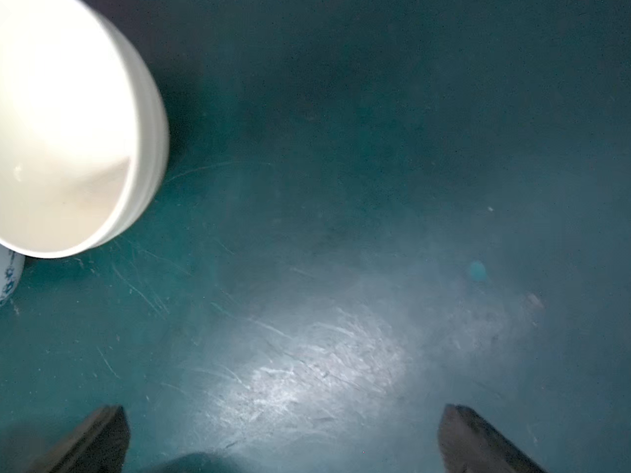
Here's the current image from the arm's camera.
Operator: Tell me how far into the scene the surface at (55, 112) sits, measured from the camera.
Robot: 165 millimetres
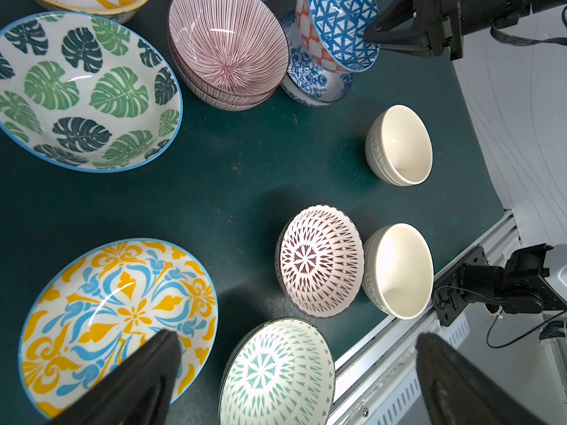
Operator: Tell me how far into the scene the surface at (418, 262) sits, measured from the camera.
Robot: 347 millimetres
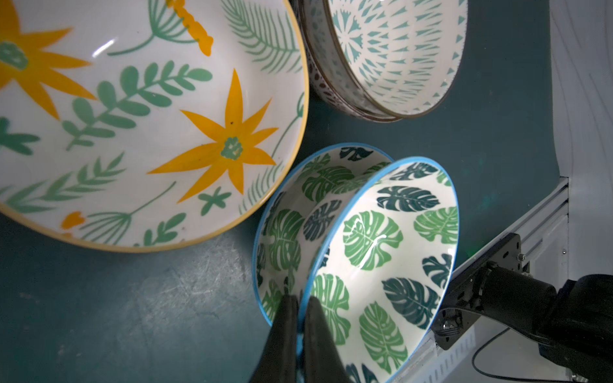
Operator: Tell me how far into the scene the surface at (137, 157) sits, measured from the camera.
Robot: 108 millimetres
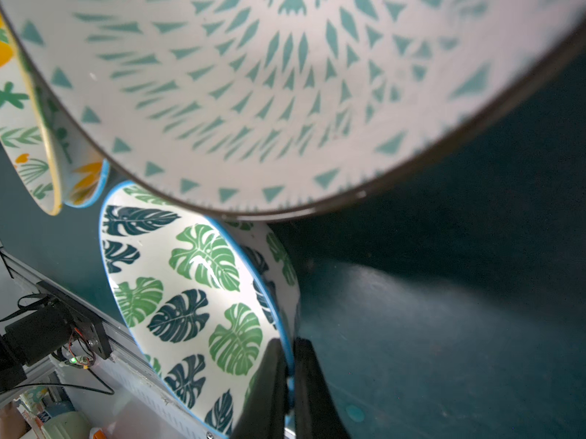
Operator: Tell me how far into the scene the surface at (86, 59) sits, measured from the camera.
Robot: 56 millimetres
